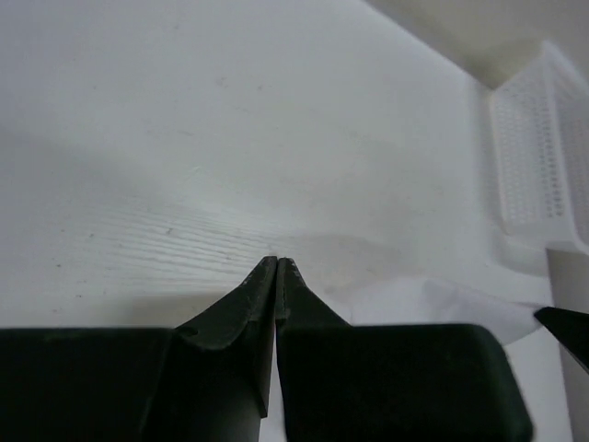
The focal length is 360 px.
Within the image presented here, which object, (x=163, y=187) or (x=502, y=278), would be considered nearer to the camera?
(x=163, y=187)

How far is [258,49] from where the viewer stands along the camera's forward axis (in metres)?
0.364

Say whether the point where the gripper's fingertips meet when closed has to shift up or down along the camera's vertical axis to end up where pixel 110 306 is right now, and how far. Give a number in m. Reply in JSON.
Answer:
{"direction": "down", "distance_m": 0.040}

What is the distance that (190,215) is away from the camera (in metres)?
0.295

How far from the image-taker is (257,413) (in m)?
0.085

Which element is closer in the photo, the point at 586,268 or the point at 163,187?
the point at 163,187

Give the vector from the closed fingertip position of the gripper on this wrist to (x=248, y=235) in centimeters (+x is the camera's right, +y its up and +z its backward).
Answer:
(-3.0, 0.8, -17.3)

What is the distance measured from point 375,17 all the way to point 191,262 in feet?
1.386

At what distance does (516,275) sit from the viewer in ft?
1.951

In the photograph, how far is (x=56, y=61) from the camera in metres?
0.258

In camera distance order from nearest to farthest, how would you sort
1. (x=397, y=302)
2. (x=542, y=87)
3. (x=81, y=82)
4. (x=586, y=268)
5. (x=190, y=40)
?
(x=81, y=82)
(x=190, y=40)
(x=397, y=302)
(x=542, y=87)
(x=586, y=268)

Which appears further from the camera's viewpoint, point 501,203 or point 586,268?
point 586,268

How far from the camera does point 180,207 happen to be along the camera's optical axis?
0.957ft

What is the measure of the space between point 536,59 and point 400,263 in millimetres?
436

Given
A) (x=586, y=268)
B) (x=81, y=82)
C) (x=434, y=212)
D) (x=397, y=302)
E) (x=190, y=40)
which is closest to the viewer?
(x=81, y=82)

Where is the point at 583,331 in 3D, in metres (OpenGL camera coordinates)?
(0.242, -0.087, -0.291)

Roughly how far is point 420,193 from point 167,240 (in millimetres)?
341

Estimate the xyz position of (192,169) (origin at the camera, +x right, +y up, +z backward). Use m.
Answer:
(-0.080, 0.047, -0.303)

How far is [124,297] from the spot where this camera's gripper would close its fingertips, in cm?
16.0

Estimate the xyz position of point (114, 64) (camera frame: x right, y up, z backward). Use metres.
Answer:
(-0.137, 0.127, -0.281)

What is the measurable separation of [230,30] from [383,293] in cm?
31.9

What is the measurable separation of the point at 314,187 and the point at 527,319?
0.232 metres

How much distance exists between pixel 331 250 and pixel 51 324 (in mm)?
249

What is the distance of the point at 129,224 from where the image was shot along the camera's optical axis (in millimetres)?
267

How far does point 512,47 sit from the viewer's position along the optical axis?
1.956 feet

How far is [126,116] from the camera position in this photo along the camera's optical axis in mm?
279

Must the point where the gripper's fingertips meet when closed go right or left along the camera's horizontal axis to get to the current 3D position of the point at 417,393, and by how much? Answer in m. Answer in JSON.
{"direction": "right", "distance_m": 0.016}
